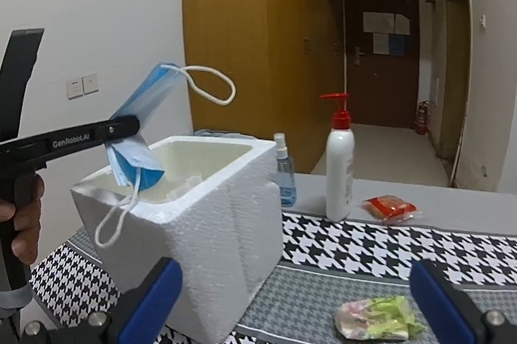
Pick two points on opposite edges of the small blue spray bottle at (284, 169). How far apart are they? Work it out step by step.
Real size ≈ 13.5 cm
Opposite edges: (280, 132), (288, 206)
Size in pixels = sqrt((288 - 280)^2 + (206 - 132)^2) = 74 px
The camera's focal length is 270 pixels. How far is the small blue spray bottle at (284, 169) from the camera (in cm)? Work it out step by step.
Distance = focal length * real size / size in pixels = 270 * 13.5 / 74 = 49.3 cm
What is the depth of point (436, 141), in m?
2.77
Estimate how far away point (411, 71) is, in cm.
331.4
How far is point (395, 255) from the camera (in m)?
0.36
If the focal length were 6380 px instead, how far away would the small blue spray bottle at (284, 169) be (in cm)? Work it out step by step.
Distance = focal length * real size / size in pixels = 6380 * 13.5 / 74 = 1163.9 cm
